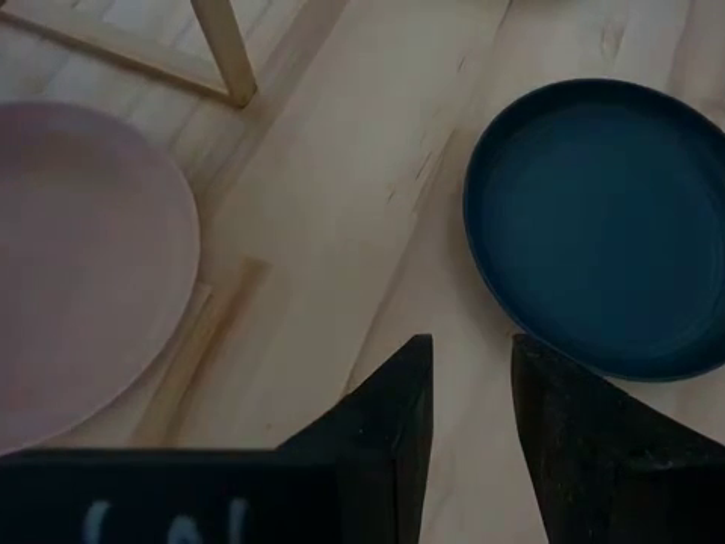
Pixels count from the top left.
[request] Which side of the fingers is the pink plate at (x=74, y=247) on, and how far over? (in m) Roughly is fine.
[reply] left by 0.22
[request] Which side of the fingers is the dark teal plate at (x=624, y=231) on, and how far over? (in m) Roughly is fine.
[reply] right by 0.11
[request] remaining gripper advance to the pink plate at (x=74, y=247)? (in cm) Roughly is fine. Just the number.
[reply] 17
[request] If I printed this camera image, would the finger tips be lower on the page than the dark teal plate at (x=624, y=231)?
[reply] yes
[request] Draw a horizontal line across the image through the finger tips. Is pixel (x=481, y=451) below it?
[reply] yes
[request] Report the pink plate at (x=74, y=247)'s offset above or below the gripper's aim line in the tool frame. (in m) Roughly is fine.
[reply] down by 0.02
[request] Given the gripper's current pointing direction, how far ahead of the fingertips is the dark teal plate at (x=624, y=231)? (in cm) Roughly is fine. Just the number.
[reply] 21
